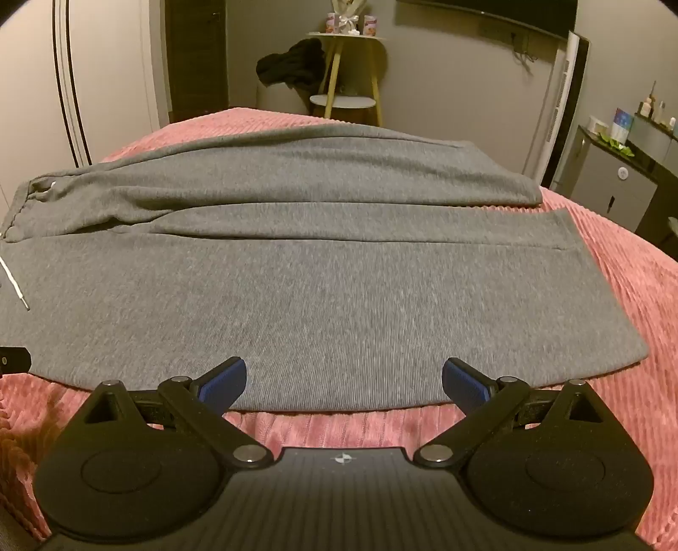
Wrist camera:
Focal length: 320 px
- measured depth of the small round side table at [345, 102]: 155.0 centimeters
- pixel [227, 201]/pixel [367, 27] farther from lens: pixel [367, 27]
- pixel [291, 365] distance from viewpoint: 20.9 centimeters
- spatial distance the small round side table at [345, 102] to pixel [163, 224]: 158.2 centimeters
